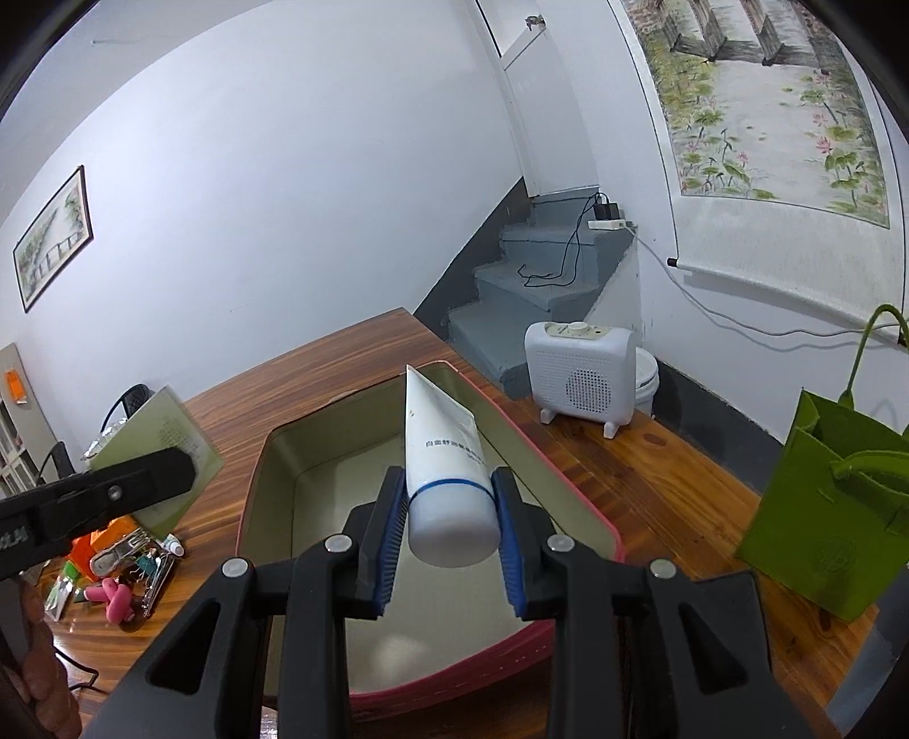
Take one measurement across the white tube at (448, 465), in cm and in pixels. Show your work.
Actual span ≈ 2.3 cm
Edges: (406, 467), (485, 465)
Span in the image = √((485 − 406)² + (467 − 465)²) = 79 px
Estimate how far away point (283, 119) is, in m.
1.324
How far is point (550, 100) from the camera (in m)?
1.179
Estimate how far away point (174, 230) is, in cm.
140.9
